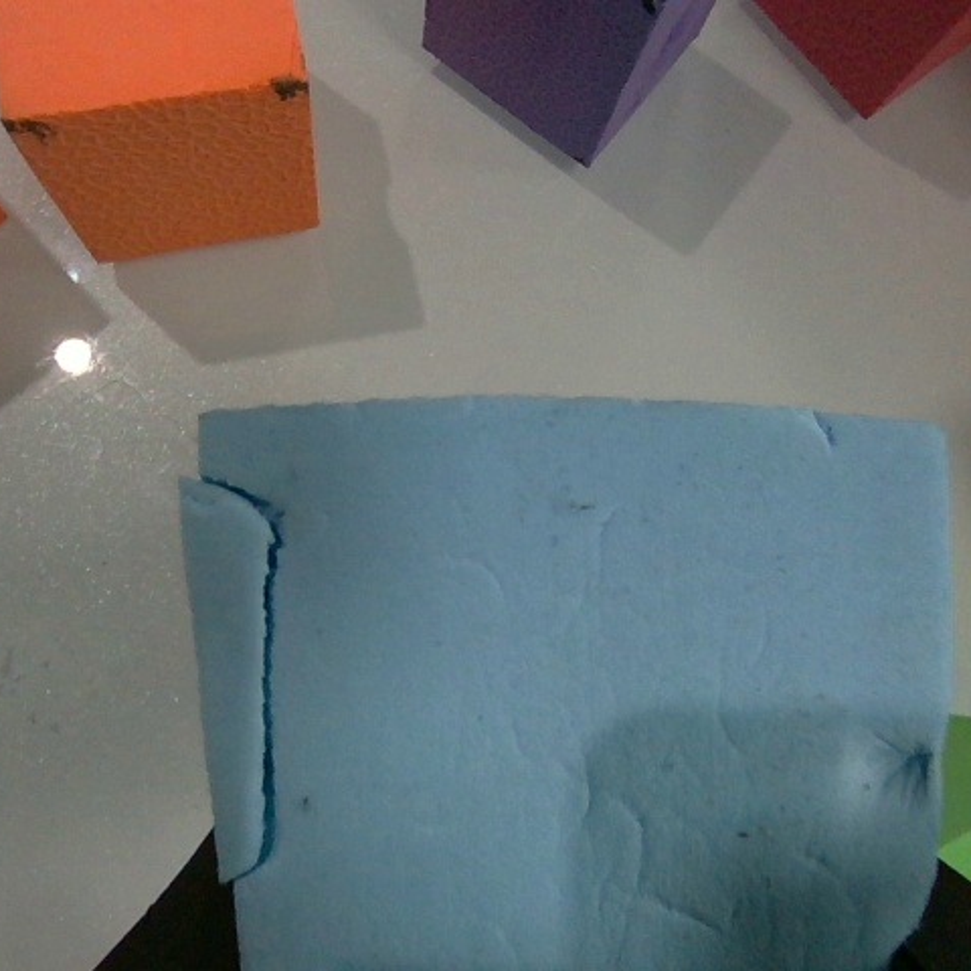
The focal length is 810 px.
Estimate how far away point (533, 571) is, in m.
0.06
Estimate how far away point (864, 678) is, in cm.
6.1
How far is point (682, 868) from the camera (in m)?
0.06
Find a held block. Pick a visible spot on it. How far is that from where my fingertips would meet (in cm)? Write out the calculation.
Where the fingertips would meet: pixel (493, 667), depth ~ 10.2 cm
Held block: pixel (585, 668), depth ~ 6.0 cm
Ahead = object depth - fingertip depth = 6.0 - 10.2 = -4.2 cm
Right of the fingertips ~ 0.3 cm
Down from the fingertips ~ -0.9 cm
Straight-line distance = sqrt(ahead**2 + right**2 + down**2) = sqrt((-4.2)**2 + 0.3**2 + (-0.9)**2) = 4.3 cm
